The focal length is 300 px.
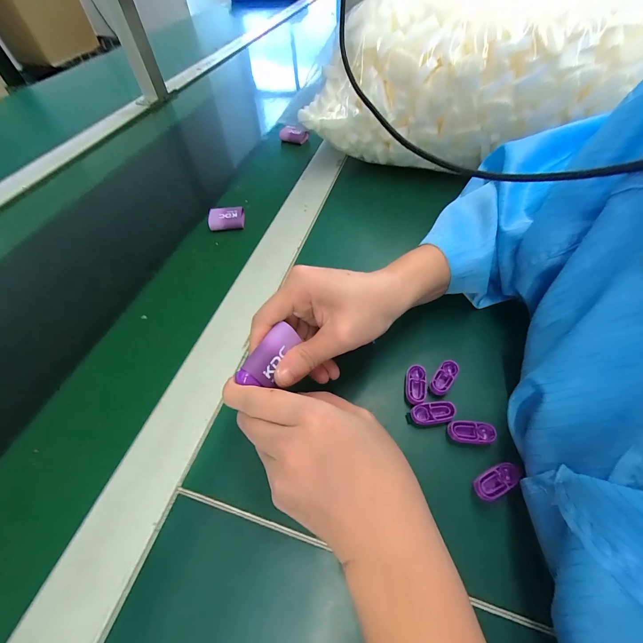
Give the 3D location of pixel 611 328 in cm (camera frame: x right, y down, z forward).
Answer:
(15.7, 0.4, 16.2)

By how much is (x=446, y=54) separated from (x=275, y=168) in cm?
63.5

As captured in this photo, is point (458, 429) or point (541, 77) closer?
point (458, 429)

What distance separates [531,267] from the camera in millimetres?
242

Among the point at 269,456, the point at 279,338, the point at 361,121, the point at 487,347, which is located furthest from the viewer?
the point at 361,121

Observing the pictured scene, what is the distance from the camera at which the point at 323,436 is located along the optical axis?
15.8cm

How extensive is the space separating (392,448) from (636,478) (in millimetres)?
113

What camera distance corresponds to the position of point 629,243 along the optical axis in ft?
0.59

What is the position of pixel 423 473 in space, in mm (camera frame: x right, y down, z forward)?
(77, 114, 223)

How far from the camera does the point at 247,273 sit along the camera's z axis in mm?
336

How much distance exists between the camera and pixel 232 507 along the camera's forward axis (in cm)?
20.7

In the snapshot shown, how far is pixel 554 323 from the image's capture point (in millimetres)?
215

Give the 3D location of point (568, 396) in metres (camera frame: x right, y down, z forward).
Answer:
(0.147, 0.045, 0.178)

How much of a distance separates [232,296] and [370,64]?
30.3cm

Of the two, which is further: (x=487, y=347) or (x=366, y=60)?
(x=366, y=60)

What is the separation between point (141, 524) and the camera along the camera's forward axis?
201 mm

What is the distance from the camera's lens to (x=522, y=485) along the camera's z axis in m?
0.20

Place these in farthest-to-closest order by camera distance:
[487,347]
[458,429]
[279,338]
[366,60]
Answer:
[366,60], [487,347], [458,429], [279,338]

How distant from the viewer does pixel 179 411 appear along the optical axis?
245mm

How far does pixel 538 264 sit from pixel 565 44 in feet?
0.73

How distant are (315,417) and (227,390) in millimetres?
61

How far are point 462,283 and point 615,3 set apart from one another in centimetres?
28.2

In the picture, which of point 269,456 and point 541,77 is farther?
point 541,77
